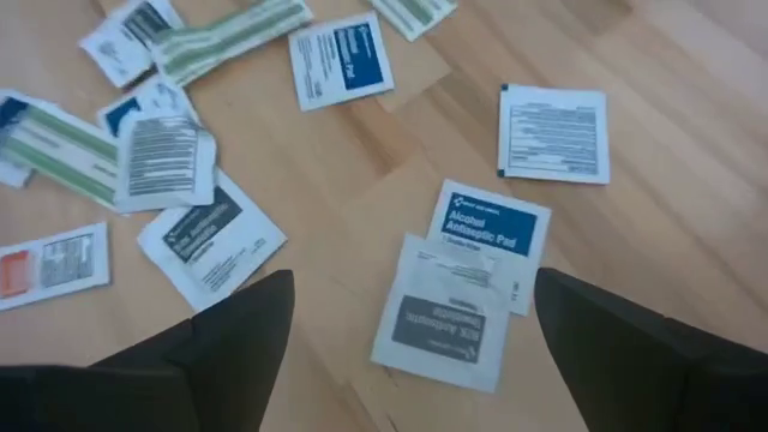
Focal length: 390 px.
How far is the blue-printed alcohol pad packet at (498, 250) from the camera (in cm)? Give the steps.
Physical size: about 5.0 cm
Opposite edges: (428, 231), (539, 262)
Apparent size = sqrt((539 - 428)^2 + (262 - 231)^2) = 115 px
Distance from the camera = focal length * physical size / apparent size = 390 * 5.0 / 115 = 17.0 cm
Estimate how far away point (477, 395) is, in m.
0.16
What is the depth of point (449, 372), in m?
0.16
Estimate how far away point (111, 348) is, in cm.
17.6
